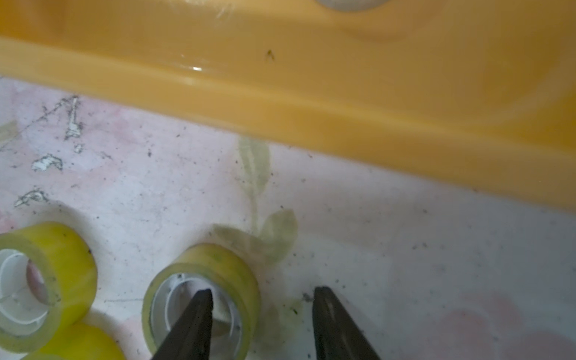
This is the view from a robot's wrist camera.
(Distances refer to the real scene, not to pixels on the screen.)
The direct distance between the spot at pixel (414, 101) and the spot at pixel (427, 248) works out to 49 mm.
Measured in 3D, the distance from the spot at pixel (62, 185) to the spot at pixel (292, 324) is 121 mm.
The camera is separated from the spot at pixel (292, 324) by 105 mm.
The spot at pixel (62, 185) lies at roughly 108 mm from the camera.
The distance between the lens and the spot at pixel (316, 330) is 98 mm.
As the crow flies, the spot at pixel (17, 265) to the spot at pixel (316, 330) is 137 mm.
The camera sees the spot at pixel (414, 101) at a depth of 90 mm.
